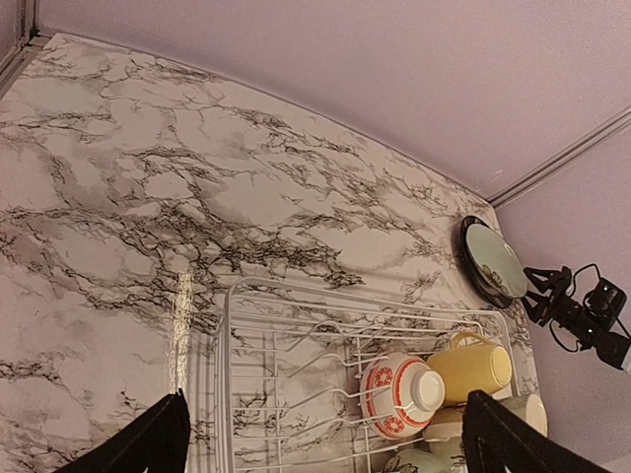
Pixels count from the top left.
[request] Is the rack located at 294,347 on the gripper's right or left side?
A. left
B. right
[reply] A.
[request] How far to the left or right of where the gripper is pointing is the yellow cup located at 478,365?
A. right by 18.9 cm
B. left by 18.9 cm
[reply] A.
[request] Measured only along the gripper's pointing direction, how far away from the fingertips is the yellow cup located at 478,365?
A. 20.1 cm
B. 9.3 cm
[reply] A.
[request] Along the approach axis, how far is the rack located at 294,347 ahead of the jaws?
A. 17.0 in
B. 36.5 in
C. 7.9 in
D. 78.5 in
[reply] C.
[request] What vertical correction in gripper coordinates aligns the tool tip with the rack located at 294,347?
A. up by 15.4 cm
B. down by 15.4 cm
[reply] B.
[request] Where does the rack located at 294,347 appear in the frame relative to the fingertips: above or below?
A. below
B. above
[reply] B.
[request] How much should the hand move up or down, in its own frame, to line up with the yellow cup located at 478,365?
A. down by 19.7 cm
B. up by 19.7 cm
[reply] A.
